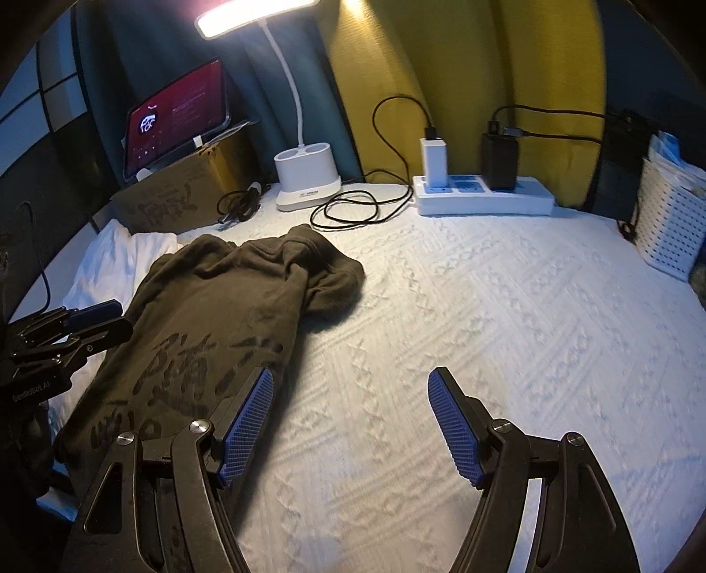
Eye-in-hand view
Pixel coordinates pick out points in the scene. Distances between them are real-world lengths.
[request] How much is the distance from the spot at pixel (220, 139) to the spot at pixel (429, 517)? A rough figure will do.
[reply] Going straight from the spot at pixel (220, 139) to the spot at pixel (429, 517) covers 492 mm.
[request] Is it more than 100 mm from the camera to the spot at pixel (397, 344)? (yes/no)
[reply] Yes.
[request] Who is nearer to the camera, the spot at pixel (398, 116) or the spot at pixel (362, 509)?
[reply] The spot at pixel (398, 116) and the spot at pixel (362, 509) differ in depth, and the closer of them is the spot at pixel (362, 509).
